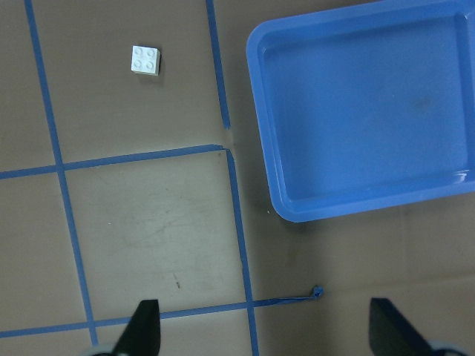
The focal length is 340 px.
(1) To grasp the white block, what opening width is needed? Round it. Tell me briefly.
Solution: The white block is roughly 4 centimetres across.
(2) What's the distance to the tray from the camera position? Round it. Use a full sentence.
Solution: The camera's distance to the tray comes out to 48 centimetres.
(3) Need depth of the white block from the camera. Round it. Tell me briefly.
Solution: The white block sits 45 centimetres from the camera.
